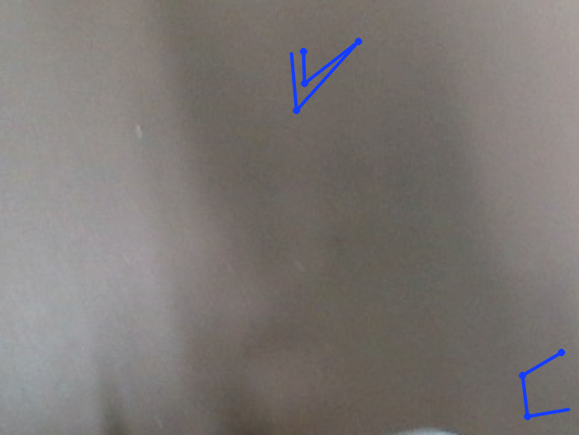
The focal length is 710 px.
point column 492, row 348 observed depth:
15.1 inches.
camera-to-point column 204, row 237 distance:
14.4 inches.
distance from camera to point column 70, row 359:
13.8 inches.
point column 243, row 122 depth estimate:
14.8 inches.
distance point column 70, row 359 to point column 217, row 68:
6.4 inches.
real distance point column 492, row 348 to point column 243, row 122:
7.2 inches.
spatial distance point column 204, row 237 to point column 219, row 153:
1.7 inches.
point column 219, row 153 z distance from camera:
14.6 inches.
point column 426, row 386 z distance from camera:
14.8 inches.
